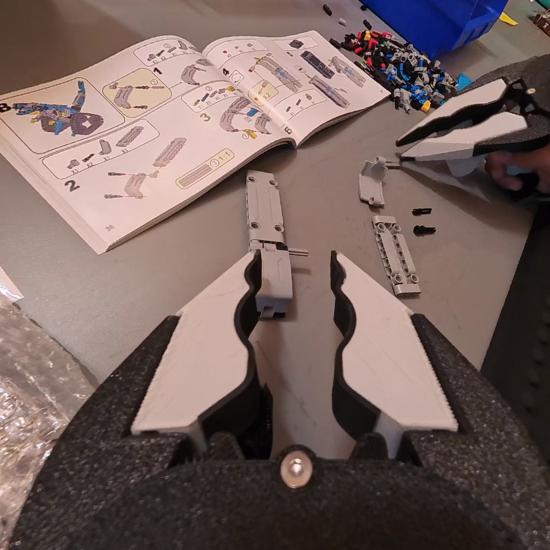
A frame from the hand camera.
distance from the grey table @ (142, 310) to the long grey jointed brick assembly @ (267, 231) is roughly 8.8 cm
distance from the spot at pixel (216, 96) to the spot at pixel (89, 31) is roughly 12.7 cm
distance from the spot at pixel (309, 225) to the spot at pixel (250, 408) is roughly 17.5 cm
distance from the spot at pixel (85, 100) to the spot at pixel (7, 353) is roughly 18.0 cm
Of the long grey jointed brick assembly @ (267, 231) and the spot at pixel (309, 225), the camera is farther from the spot at pixel (309, 225).
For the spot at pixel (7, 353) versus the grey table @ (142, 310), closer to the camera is the spot at pixel (7, 353).
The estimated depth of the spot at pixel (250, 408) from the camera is 7.3 cm.
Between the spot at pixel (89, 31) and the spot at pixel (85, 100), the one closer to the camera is the spot at pixel (85, 100).
